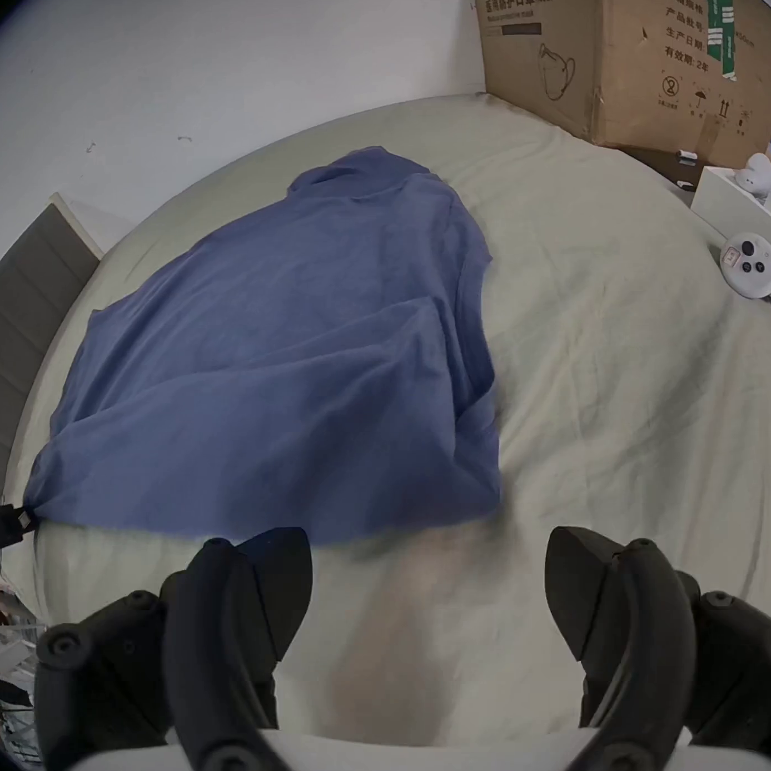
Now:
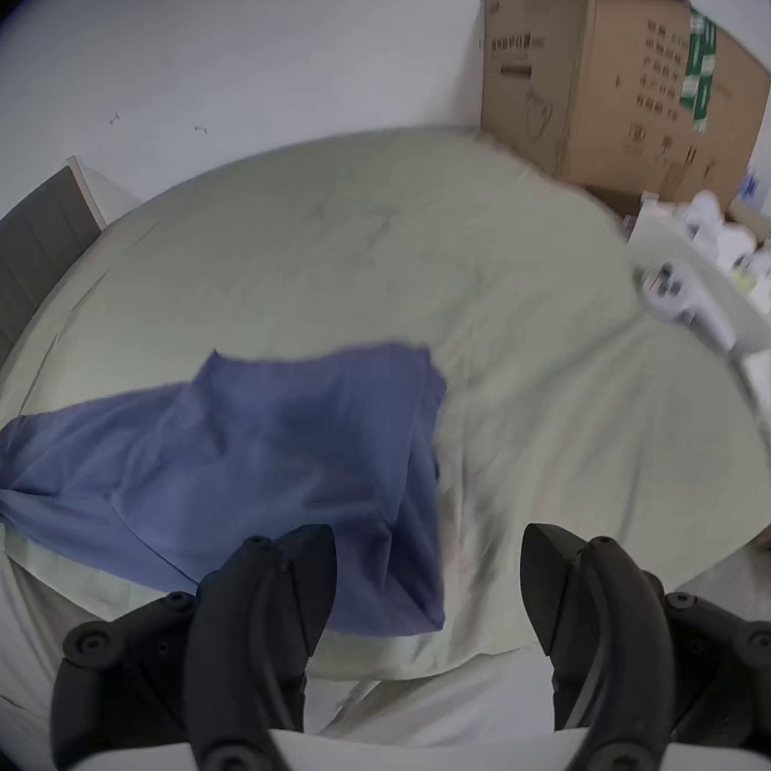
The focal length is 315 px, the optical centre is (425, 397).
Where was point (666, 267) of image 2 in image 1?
[747, 244]
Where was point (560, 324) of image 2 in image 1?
[661, 325]
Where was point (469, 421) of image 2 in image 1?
[590, 476]
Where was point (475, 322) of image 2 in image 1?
[569, 332]
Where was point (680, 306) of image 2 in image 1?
[766, 288]
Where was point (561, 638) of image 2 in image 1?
on the gripper
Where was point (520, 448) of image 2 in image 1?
[650, 503]
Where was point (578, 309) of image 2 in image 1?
[673, 301]
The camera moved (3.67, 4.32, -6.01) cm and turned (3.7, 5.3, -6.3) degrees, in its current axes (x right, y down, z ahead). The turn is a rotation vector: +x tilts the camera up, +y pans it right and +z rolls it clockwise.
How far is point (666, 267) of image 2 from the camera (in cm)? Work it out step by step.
Same point in image 1: (747, 244)
Lens distortion: too large to triangulate
Depth ≈ 27.1 cm
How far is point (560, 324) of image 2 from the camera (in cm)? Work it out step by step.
Same point in image 1: (661, 325)
Lens distortion: too large to triangulate
Depth ≈ 26.0 cm
